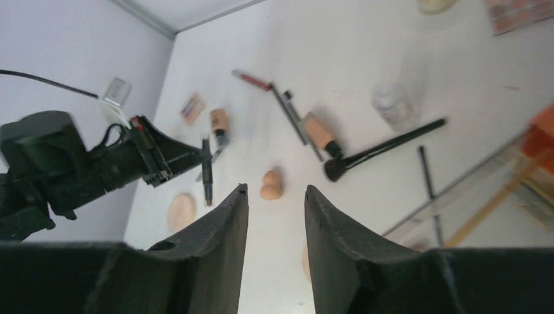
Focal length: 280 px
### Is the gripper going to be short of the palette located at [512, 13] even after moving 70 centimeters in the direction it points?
nope

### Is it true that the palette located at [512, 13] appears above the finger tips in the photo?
Yep.

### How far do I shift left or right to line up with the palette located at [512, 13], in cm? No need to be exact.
Just about 31 centimeters right.

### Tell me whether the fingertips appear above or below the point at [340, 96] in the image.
In the image, the fingertips are below the point at [340, 96].

